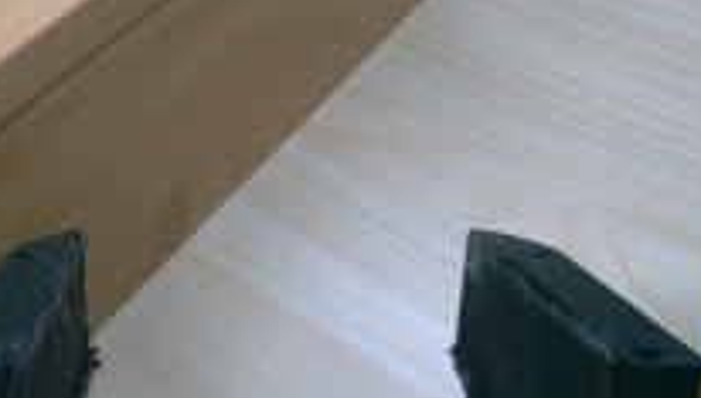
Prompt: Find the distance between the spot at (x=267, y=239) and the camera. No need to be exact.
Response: 8 inches

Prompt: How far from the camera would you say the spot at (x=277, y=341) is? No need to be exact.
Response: 7 inches

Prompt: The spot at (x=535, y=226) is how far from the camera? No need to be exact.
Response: 8 inches

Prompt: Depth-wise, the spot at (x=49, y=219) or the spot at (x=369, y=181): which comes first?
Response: the spot at (x=49, y=219)

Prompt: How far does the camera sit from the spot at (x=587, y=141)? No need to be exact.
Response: 9 inches

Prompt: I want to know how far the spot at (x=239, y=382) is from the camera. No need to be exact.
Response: 7 inches

